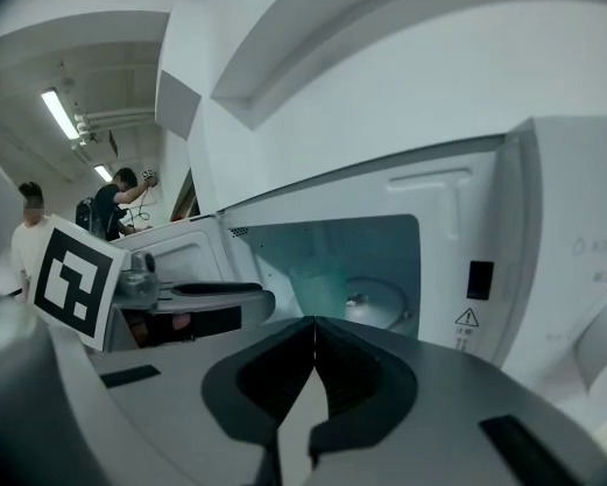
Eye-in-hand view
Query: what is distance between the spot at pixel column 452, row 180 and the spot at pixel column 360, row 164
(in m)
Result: 0.048 meters
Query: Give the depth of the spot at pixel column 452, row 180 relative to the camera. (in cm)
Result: 5.8 centimeters
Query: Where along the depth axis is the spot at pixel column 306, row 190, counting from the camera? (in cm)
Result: 12.6 centimeters
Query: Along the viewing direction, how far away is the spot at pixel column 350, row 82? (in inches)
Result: 11.7 inches
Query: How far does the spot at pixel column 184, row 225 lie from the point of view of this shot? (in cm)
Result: 24.8 centimeters
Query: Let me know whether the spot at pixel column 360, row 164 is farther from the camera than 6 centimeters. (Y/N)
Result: Y
